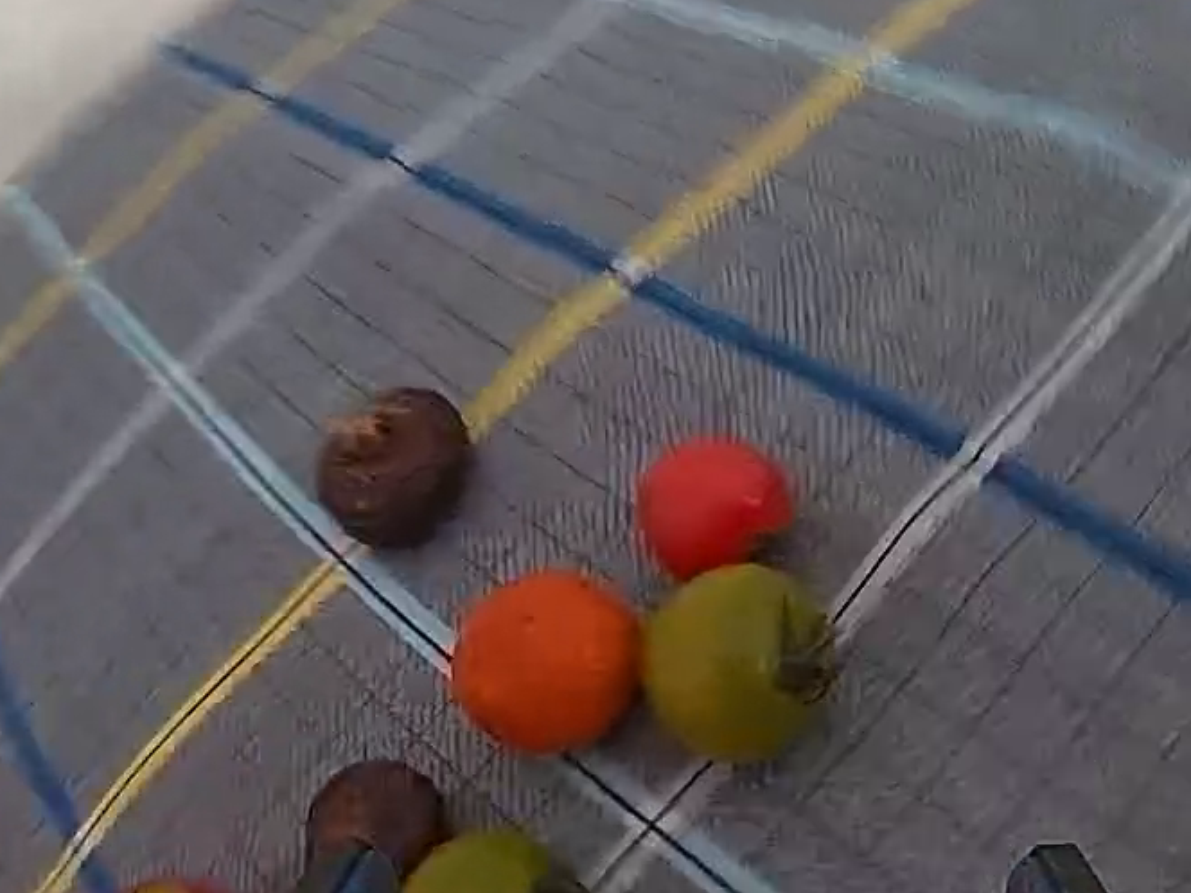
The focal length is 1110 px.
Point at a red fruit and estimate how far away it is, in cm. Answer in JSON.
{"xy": [715, 498], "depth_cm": 22.1}
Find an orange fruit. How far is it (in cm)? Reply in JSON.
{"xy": [546, 653], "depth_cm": 21.1}
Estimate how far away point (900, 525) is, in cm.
23.4
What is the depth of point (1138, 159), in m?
0.266
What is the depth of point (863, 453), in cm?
24.5
